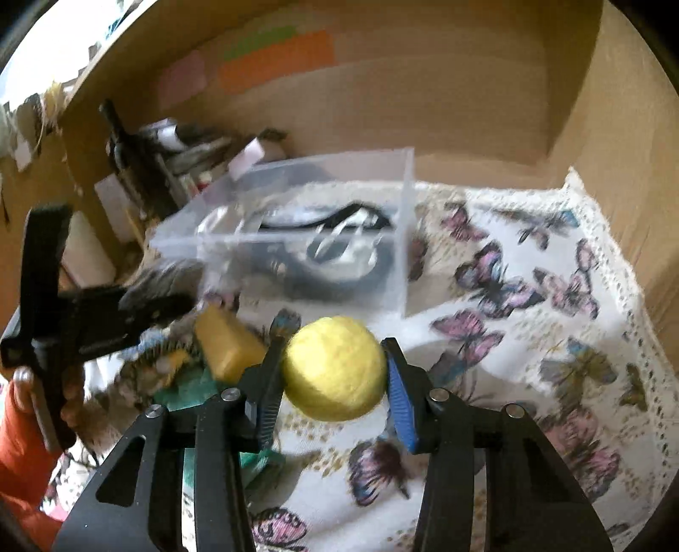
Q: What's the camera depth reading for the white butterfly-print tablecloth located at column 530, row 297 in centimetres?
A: 16.7 cm.
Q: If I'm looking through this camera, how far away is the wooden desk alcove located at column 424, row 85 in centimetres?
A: 27.4 cm.
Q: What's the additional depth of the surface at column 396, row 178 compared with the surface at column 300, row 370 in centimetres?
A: 18.1 cm.
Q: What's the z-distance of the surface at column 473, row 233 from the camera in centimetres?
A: 23.1 cm.
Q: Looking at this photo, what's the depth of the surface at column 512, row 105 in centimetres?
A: 24.2 cm.
